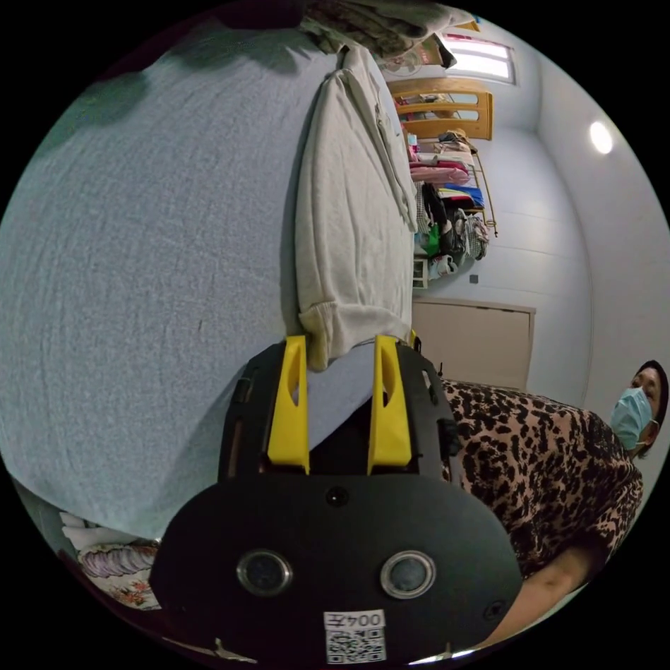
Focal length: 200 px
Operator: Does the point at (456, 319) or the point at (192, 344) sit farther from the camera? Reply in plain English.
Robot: Of the point at (456, 319) and the point at (192, 344), the more remote from the camera is the point at (456, 319).
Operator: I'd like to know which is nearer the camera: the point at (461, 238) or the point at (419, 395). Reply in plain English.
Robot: Weighing the point at (461, 238) against the point at (419, 395) for camera distance, the nearer is the point at (419, 395).
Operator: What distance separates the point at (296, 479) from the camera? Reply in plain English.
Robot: The depth of the point at (296, 479) is 0.05 metres.
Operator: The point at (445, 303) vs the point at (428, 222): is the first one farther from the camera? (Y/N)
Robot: Y
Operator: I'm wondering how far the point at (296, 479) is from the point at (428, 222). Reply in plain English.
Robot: distance from the point at (428, 222) to the point at (296, 479) is roughly 1.94 metres
